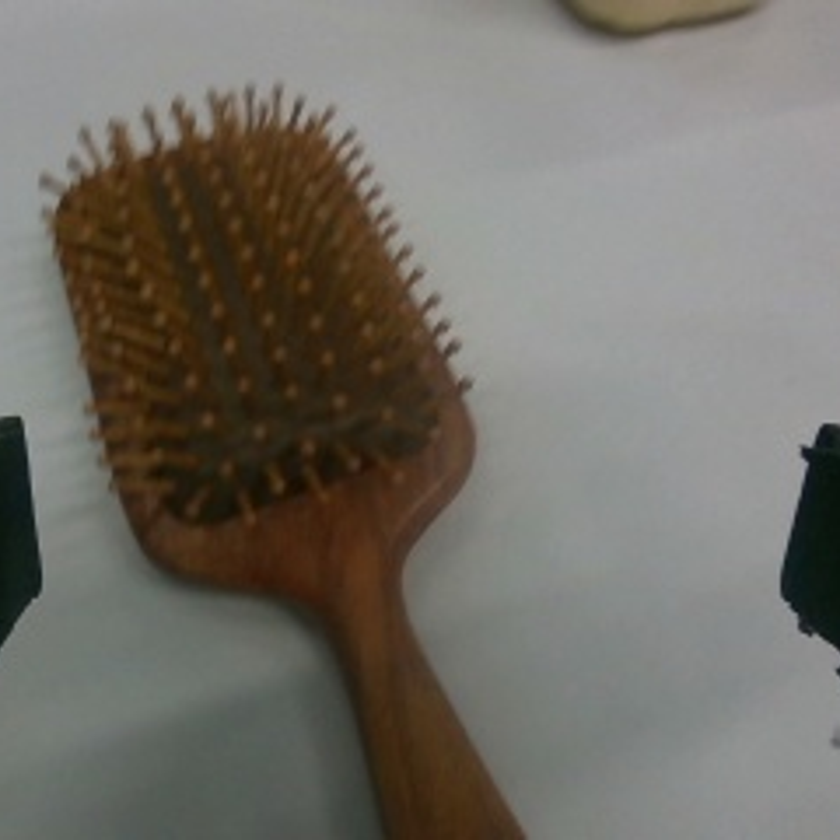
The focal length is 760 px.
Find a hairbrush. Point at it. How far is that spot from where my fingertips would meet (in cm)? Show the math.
Where the fingertips would meet: pixel (408, 464), depth ≈ 11.2 cm
Hairbrush: pixel (285, 432), depth ≈ 16.3 cm
Ahead = object depth - fingertip depth = 16.3 - 11.2 = 5.1 cm
Right of the fingertips ≈ -2.2 cm
Down from the fingertips ≈ -0.4 cm
Straight-line distance = √(ahead² + right² + down²) = √(5.1² + (-2.2)² + (-0.4)²) = 5.6 cm
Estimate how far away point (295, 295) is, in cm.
16.9
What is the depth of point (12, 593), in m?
0.084
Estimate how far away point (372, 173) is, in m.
0.230
